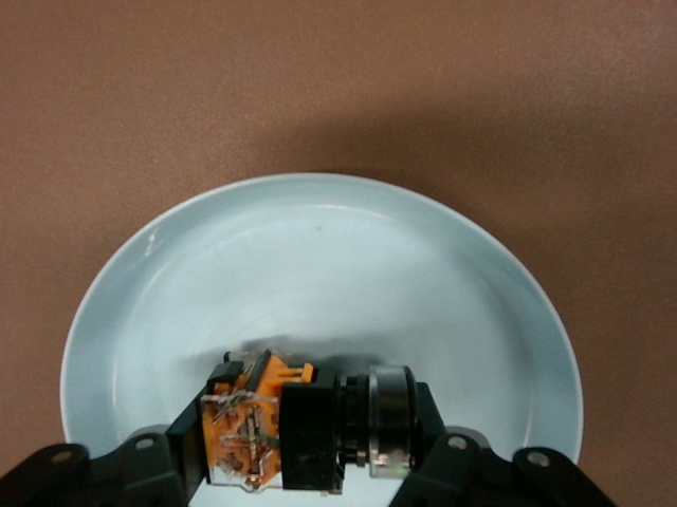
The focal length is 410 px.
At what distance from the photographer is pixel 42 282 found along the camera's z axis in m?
0.161

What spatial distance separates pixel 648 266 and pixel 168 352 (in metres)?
0.182

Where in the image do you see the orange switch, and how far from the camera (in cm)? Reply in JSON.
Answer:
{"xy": [306, 424], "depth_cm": 11.9}

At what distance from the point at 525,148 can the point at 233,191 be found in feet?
0.324

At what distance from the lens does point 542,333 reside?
137 mm

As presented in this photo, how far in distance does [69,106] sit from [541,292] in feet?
0.567

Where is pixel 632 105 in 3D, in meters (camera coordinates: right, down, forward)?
(0.096, -0.050, 0.134)

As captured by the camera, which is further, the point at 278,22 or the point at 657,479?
the point at 657,479

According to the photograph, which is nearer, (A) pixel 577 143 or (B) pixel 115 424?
(A) pixel 577 143

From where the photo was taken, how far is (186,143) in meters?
0.145

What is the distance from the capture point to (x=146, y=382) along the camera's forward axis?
0.530ft

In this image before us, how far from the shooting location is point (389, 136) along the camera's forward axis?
5.54 inches

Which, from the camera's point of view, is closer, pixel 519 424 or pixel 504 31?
pixel 504 31

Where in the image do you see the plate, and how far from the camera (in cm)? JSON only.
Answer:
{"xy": [318, 265], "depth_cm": 14.8}

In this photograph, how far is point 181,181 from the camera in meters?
0.148

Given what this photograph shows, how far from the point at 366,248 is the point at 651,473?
0.149 m

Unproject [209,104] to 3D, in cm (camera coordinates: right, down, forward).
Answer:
(-4.6, -5.3, 14.2)

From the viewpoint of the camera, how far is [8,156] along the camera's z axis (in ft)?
0.491

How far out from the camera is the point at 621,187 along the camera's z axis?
0.140 metres
